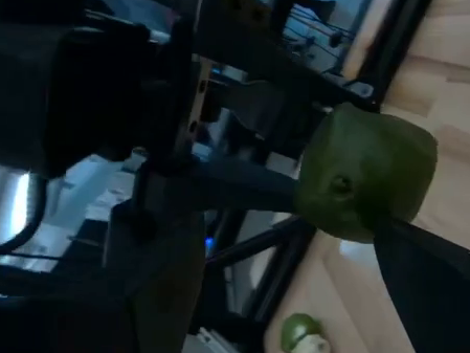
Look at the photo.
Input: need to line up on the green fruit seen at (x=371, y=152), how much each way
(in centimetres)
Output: 2.8 to the right / 1.9 up
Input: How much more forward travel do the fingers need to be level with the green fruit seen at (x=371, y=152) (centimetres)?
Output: 1.8
